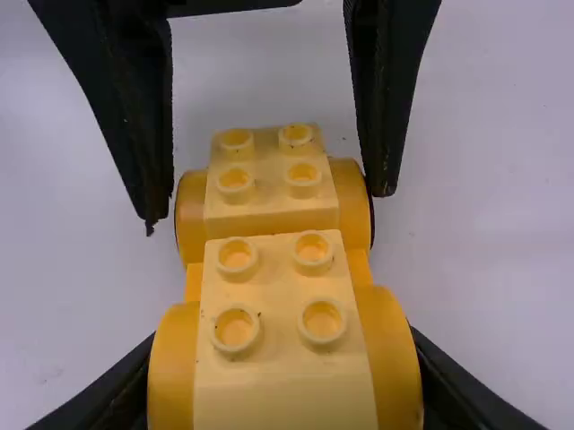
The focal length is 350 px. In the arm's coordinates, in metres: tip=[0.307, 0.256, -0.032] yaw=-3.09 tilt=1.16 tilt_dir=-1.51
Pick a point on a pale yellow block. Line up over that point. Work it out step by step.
Pale yellow block: at (282, 382)
Spot straight below the gripper: (290, 347)
Error right in the picture ≈ -0.001 m
Error up in the picture ≈ -0.016 m
Picture right, in the arm's axes = (cos(yaw), sin(yaw)) = (cos(-3.09), sin(-3.09)) = (-0.999, -0.052)
Picture up, in the arm's axes = (-sin(yaw), cos(yaw)) = (0.052, -0.999)
Move = error right * picture right + error up * picture up = -0.001 * (-0.999, -0.052) + (-0.016) * (0.052, -0.999) = (0.000, 0.016) m
New position = tip + move = (0.307, 0.256) + (0.000, 0.016) = (0.307, 0.272) m
Distance to move = sqrt(0.000^2 + 0.016^2) = 0.016 m
Lined up to begin with (within 0.02 m)? 0.016 < 0.02, so yes
